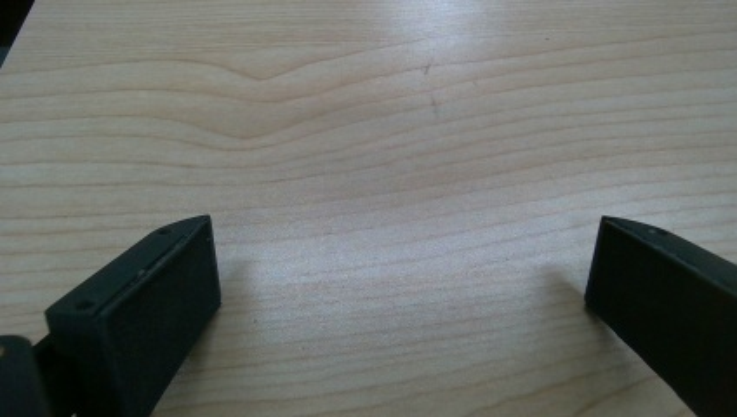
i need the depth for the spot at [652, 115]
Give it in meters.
The depth is 0.124 m.

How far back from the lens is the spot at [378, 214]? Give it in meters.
I'd say 0.108 m.

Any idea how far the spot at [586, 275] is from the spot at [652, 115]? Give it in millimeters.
approx 64 mm

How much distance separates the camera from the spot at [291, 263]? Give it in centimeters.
10.2 cm or so.

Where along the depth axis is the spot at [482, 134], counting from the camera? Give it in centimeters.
The spot at [482, 134] sits about 12.0 cm away.

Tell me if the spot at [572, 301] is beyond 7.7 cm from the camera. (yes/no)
yes

